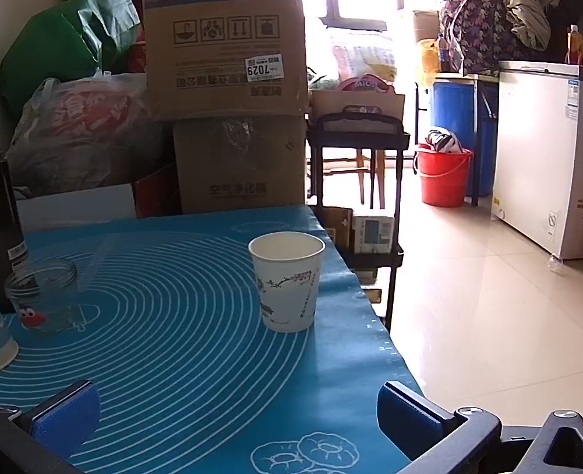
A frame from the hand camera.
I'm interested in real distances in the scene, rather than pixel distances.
- dist the point at 314,175 to the point at 400,425: 79.6 cm
- the point at 255,457 to the point at 576,252 straight line: 184.2 cm
- deeper object, the point at 447,69 vs the point at 306,410: the point at 447,69
- deeper of the point at 117,272 and the point at 255,457: the point at 117,272
- more remote of the point at 576,252 and the point at 400,425: the point at 576,252
- the point at 314,175 z-depth: 88.6 cm
